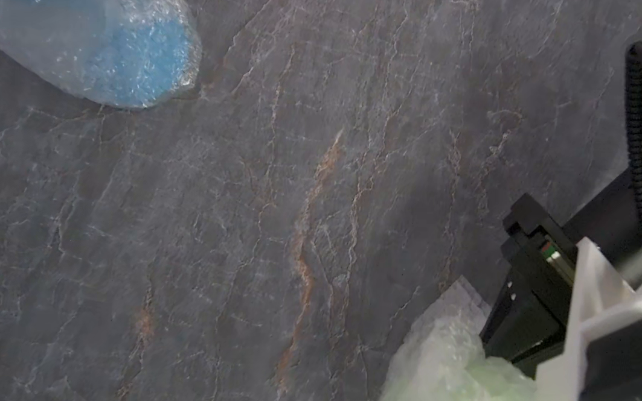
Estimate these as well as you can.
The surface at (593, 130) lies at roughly 11 inches from the camera.
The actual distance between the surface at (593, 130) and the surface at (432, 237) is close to 6 inches.
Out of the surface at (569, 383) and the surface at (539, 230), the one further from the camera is the surface at (539, 230).
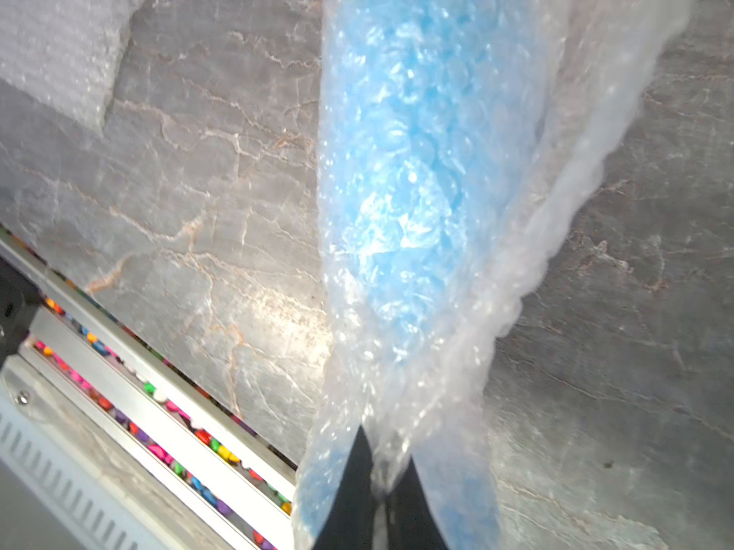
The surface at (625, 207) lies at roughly 6 inches from the camera.
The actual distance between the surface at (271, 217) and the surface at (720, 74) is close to 10 inches.
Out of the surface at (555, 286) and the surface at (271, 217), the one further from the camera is the surface at (271, 217).
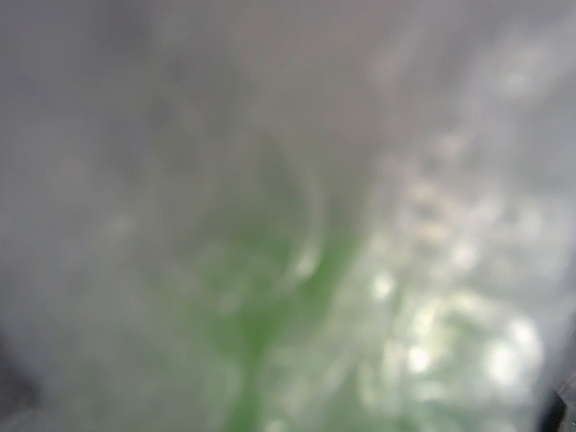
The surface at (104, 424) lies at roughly 4 inches from the camera.
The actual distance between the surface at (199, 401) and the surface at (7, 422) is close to 2 inches.
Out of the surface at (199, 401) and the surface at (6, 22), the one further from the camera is the surface at (199, 401).
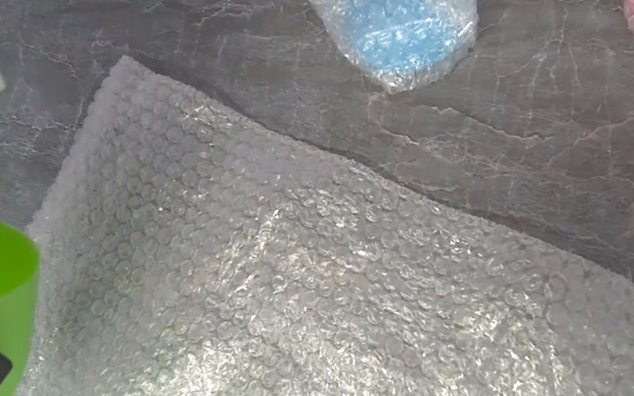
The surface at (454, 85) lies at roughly 11 inches from the camera.
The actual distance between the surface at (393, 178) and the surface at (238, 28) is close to 6 inches.
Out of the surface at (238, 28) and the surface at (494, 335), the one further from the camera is the surface at (238, 28).
